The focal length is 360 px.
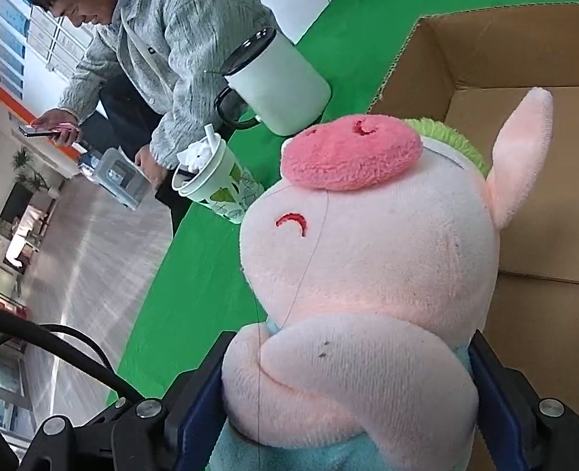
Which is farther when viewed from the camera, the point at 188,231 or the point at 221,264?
the point at 188,231

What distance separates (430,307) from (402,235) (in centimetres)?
2.0

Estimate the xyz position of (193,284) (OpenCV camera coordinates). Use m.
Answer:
(-0.101, 0.050, 0.370)

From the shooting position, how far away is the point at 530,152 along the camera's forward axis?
0.321 feet

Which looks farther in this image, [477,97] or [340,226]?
[477,97]

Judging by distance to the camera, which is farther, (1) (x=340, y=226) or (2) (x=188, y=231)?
(2) (x=188, y=231)

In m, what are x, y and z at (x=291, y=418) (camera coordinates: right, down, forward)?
(-0.001, 0.044, 0.080)

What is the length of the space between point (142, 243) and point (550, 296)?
8.878 feet

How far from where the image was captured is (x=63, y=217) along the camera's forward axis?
496.2cm

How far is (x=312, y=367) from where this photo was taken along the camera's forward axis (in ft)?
0.258

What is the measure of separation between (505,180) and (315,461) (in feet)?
0.342

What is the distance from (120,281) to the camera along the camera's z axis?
2514 millimetres

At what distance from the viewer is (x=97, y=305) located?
2.617 metres

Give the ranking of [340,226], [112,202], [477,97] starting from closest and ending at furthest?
[340,226], [477,97], [112,202]

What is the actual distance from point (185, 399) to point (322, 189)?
69 mm

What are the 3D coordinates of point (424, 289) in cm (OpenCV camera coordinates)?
(3.3, 1.4, 8.6)

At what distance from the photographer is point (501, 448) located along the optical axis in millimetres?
65

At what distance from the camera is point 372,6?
48.1 cm

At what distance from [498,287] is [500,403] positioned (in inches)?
4.81

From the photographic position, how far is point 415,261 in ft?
0.285

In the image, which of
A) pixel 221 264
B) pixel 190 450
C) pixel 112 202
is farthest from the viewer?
pixel 112 202

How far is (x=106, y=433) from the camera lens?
0.073 m
